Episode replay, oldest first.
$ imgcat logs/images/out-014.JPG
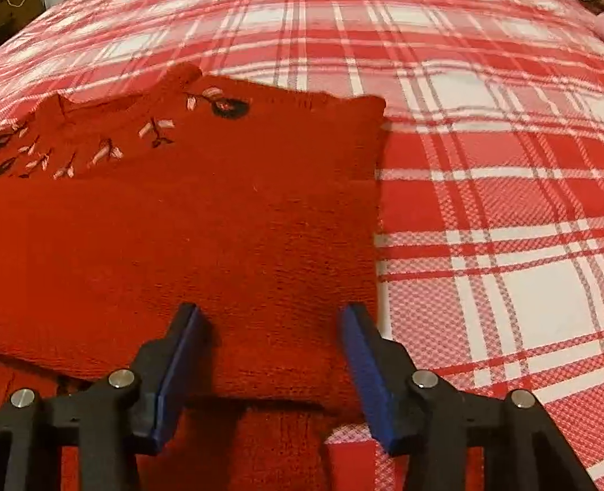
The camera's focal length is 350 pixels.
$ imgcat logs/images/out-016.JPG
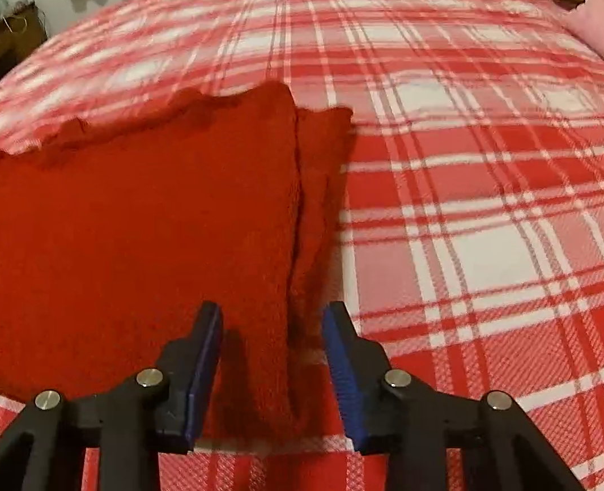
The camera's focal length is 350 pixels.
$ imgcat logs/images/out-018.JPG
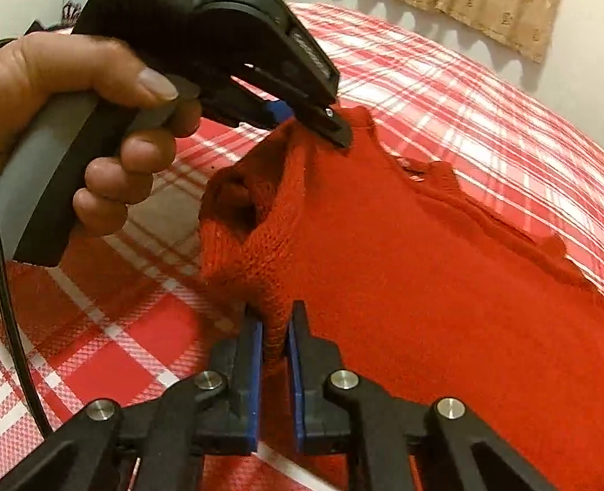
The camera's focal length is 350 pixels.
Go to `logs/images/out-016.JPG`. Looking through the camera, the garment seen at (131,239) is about 0.177m away.
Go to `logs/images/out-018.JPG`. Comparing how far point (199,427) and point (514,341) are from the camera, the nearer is point (199,427).
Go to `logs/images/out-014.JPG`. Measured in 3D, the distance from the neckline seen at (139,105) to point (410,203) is 0.199m.
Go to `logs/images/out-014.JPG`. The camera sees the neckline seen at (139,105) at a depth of 0.221m.
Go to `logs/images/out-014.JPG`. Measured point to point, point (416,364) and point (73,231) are 0.166m apart.
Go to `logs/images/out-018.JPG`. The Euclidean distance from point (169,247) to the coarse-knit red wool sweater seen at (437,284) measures 0.156m.
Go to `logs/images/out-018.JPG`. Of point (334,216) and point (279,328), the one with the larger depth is point (334,216).
